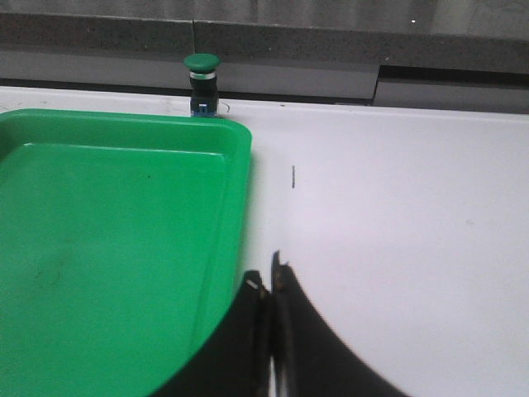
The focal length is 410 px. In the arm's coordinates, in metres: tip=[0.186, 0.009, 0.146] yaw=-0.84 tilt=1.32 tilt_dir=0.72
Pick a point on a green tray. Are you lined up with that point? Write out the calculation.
Green tray: at (121, 206)
Spot straight below the gripper: below the picture
Error right in the picture: about -0.122 m
Error up in the picture: about 0.198 m
Picture right, in the arm's axes = (cos(yaw), sin(yaw)) = (cos(-0.84), sin(-0.84)) = (0.667, -0.745)
Picture up, in the arm's axes = (-sin(yaw), cos(yaw)) = (0.745, 0.667)
Move = error right * picture right + error up * picture up = -0.122 * (0.667, -0.745) + 0.198 * (0.745, 0.667) = (0.066, 0.223) m
New position = tip + move = (0.186, 0.009) + (0.066, 0.223) = (0.252, 0.232) m
Distance to move = sqrt(0.066^2 + 0.223^2) = 0.233 m
Lined up (within 0.02 m)? 0.233 >= 0.02, so no
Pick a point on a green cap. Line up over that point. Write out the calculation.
Green cap: at (199, 62)
Spot straight below the gripper: below the picture
Error right in the picture: about -0.066 m
Error up in the picture: about 0.343 m
Picture right, in the arm's axes = (cos(yaw), sin(yaw)) = (cos(-0.84), sin(-0.84)) = (0.667, -0.745)
Picture up, in the arm's axes = (-sin(yaw), cos(yaw)) = (0.745, 0.667)
Move = error right * picture right + error up * picture up = -0.066 * (0.667, -0.745) + 0.343 * (0.745, 0.667) = (0.212, 0.278) m
New position = tip + move = (0.186, 0.009) + (0.212, 0.278) = (0.398, 0.287) m
Distance to move = sqrt(0.212^2 + 0.278^2) = 0.350 m
Lined up already (within 0.02 m)? 0.350 >= 0.02, so no
